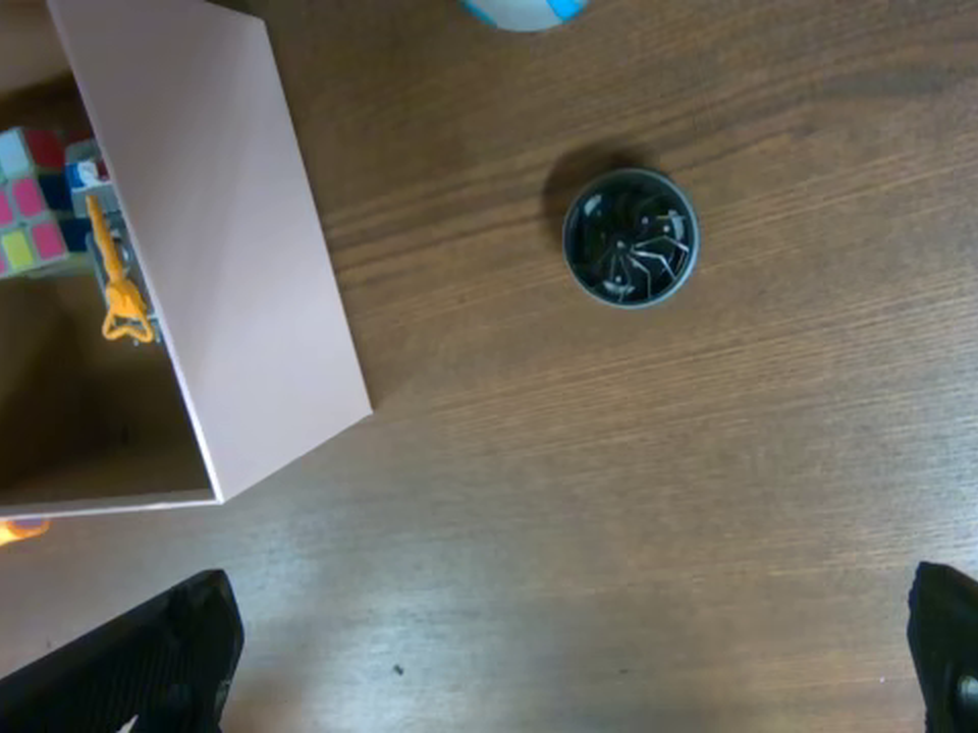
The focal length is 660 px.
I need the offset from my fingertips to the multicoloured puzzle cube along my own left/right, up/down and forward/back axes. Use mm. -> 241 millimetres left; 28 millimetres up; 218 millimetres forward.
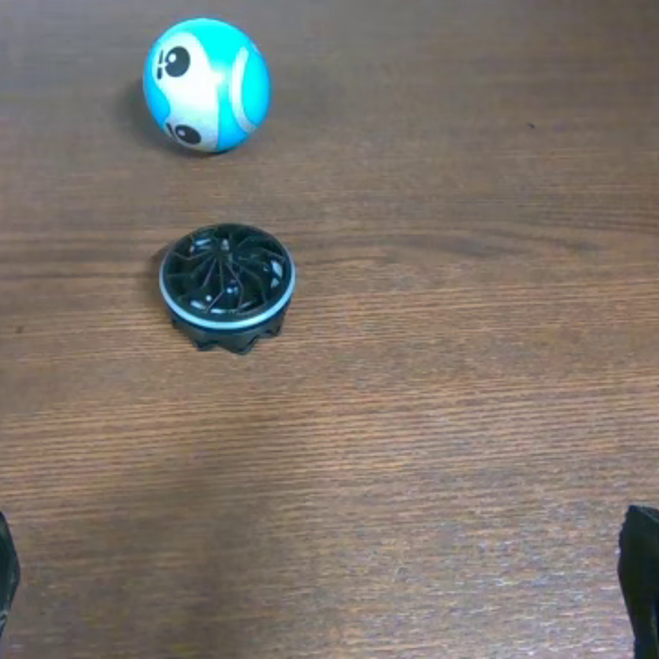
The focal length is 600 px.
I need the offset from my fingertips to the blue ball along my own left/right, up/down and forward/back axes. Use mm. -> 43 millimetres left; 65 millimetres up; 214 millimetres forward.
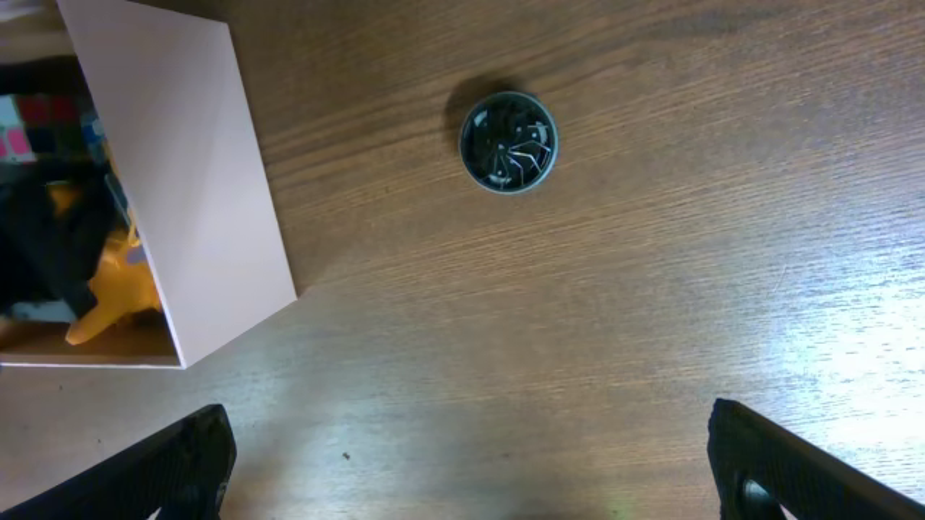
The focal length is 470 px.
I need the offset from my fingertips to the multicoloured puzzle cube along my own left/right, up/down and forward/back axes. Use mm. -> 274 millimetres left; 29 millimetres up; 239 millimetres forward.
